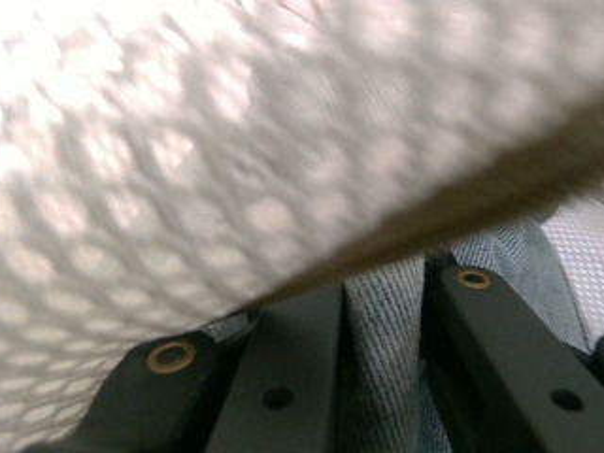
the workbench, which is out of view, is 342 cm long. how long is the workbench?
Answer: the workbench is 342 cm long.
I want to know how far the spot near (384, 321) is from the camera. I need it in cm.
Answer: 7.1
How far away does the spot at pixel (146, 342) sit from the point where this was shot, in cm?
Answer: 6.8
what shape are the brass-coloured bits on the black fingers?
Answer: round, like rings
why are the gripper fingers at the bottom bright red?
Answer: they aren't red, they're black.
What depth does the camera see the spot at pixel (455, 408) at, in cm?
Answer: 6.9
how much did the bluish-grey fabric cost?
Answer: can't tell from the photo
From where this photo was taken, how far away is the spot at pixel (242, 333), in cm?
Answer: 7.0
